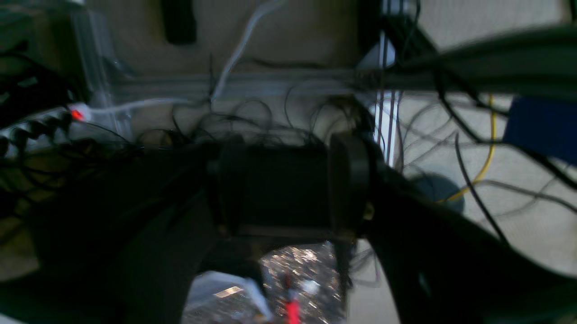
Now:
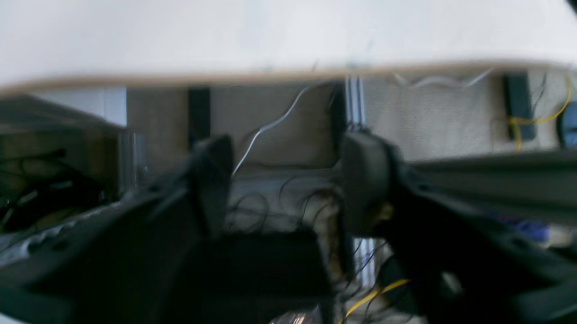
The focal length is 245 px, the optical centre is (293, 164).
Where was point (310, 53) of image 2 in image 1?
out of view
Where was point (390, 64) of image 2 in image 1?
out of view
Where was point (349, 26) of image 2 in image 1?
out of view
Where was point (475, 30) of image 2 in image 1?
out of view
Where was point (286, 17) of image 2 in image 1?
out of view
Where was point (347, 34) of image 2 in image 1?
out of view
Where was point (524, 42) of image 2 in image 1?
out of view
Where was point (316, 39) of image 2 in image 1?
out of view
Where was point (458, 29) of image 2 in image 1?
out of view
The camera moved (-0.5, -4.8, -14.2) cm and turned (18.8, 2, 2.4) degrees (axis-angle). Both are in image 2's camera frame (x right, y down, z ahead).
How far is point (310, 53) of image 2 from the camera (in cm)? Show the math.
Match in image 1: out of view, so can't triangulate
Depth by eye ~ 16.4 cm
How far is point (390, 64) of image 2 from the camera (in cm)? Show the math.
Match in image 1: out of view, so can't triangulate
Depth by eye ~ 16.4 cm
